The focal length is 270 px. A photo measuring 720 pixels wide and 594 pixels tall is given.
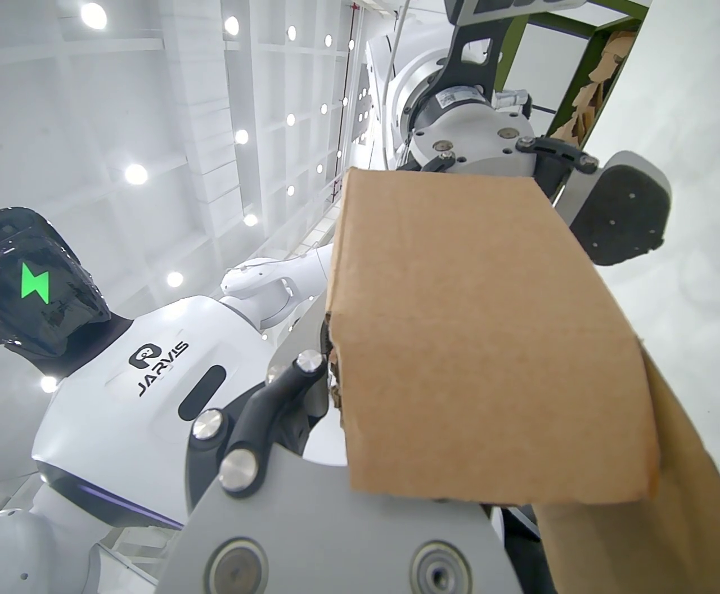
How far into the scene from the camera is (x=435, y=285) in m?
0.067

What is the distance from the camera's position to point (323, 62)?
5.721 meters

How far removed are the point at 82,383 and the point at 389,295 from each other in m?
0.401

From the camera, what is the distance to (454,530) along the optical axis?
4.8 centimetres

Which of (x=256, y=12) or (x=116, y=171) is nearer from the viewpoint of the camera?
(x=116, y=171)

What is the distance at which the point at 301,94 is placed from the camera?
547.2cm

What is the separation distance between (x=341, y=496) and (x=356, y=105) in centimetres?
816.5

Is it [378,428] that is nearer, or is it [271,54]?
[378,428]

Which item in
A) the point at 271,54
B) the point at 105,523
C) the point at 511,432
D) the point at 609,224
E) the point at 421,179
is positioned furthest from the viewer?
the point at 271,54

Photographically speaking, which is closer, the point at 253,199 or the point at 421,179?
the point at 421,179

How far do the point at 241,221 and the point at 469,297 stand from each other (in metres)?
5.789

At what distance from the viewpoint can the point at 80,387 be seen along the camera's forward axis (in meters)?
0.287

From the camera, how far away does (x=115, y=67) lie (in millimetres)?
2967

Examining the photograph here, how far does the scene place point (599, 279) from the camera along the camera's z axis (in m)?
0.067

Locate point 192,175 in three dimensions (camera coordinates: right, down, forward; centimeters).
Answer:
(-259.9, -188.9, 436.7)

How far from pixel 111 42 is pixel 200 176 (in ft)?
6.323

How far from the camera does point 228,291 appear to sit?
510 millimetres

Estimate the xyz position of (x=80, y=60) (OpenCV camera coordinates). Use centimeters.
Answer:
(-300.6, -257.4, 261.6)

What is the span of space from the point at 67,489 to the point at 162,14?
17.387 ft

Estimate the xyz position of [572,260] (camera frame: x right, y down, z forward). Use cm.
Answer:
(6.4, -0.8, 7.2)

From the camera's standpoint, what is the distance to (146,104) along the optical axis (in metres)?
3.443

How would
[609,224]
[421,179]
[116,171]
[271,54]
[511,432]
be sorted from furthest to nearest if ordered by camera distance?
[271,54] > [116,171] > [609,224] > [421,179] > [511,432]

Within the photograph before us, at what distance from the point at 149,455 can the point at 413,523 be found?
0.333 m
